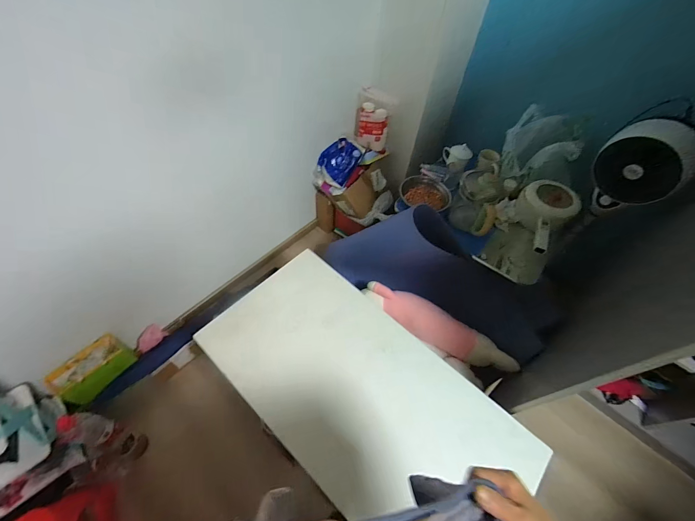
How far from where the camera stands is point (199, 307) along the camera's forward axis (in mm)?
1370

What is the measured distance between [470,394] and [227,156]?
1.561 meters

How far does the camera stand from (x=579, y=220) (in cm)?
122.7

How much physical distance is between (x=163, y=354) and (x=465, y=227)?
1286 mm

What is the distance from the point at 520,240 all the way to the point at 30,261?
1.775 m

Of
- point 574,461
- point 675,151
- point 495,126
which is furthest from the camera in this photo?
point 574,461

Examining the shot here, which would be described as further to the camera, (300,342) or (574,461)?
(574,461)

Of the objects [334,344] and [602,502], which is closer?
[334,344]

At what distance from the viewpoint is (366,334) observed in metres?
1.035

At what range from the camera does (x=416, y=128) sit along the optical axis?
4.560 ft

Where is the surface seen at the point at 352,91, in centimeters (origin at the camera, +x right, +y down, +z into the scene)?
(2.5, -77.8, 144.6)

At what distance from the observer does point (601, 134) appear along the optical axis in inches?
40.37

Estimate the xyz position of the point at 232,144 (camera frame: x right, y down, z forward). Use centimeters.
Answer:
(-60.5, -60.8, 164.3)

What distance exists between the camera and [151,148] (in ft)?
4.951

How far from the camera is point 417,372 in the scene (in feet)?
3.221

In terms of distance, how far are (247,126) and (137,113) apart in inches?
19.12

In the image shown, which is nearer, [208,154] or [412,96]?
[412,96]

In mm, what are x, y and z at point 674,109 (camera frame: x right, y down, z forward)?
(915, -422, 876)

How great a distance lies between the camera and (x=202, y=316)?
1.377m

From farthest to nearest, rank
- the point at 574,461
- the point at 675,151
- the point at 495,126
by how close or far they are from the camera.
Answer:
the point at 574,461, the point at 495,126, the point at 675,151

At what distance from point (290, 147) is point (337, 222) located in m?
0.464

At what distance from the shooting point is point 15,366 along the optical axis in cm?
109.5

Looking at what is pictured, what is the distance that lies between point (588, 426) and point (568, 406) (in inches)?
3.89
